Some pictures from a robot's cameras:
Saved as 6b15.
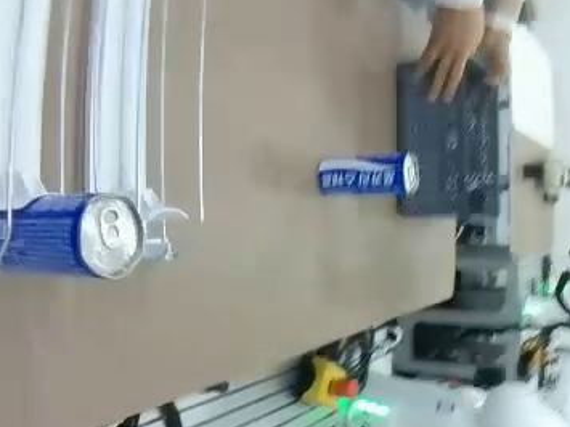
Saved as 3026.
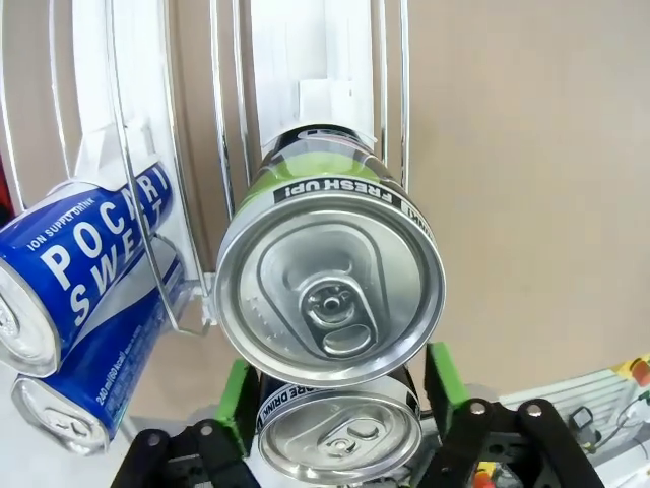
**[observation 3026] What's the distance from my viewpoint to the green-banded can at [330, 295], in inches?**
3.2 inches

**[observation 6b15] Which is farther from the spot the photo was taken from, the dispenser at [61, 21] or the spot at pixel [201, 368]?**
The spot at pixel [201, 368]

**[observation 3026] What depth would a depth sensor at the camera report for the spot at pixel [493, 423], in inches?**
3.6 inches

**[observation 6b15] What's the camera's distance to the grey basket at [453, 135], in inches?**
39.2 inches

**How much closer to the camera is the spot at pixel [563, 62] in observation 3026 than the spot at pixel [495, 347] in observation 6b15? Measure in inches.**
106.5 inches

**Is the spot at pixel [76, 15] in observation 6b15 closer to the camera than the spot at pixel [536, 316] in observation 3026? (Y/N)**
N

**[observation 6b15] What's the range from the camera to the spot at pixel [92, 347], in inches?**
19.4 inches

